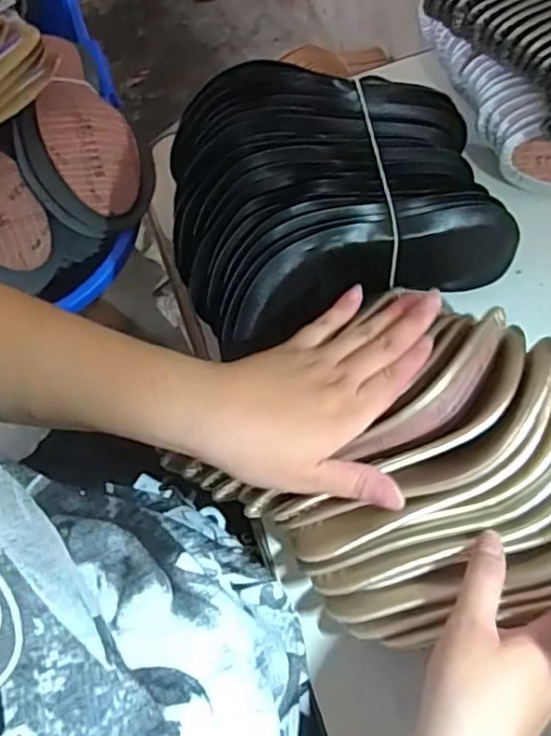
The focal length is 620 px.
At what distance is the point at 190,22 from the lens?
166.5 centimetres

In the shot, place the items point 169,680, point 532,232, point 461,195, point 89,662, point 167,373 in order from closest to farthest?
point 89,662, point 169,680, point 167,373, point 461,195, point 532,232

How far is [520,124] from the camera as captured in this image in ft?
1.56

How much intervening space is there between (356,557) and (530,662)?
114mm

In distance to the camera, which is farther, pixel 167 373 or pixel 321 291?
pixel 321 291

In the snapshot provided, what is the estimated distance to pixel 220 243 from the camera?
439mm

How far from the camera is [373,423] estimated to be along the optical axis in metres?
0.39

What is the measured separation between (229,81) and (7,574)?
0.39 meters

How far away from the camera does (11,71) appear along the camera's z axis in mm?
463

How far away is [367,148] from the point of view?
467 mm

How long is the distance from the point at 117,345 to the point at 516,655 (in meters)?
0.28

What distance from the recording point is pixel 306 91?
1.554 feet

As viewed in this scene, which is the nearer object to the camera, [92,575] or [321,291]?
[92,575]

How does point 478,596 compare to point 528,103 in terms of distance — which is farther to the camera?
point 528,103

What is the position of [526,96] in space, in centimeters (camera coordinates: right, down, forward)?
(20.0, -21.8, 47.2)

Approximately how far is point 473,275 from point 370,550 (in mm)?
224

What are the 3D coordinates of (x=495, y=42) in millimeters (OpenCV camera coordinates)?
(167, -249, 447)

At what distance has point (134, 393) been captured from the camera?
0.35 metres

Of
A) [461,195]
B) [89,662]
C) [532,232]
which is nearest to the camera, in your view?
[89,662]

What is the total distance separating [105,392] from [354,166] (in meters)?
0.25

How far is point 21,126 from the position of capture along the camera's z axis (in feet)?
1.69

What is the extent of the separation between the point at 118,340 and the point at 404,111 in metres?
0.30

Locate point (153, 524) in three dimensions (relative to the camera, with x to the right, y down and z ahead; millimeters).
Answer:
(-67, 84, 347)
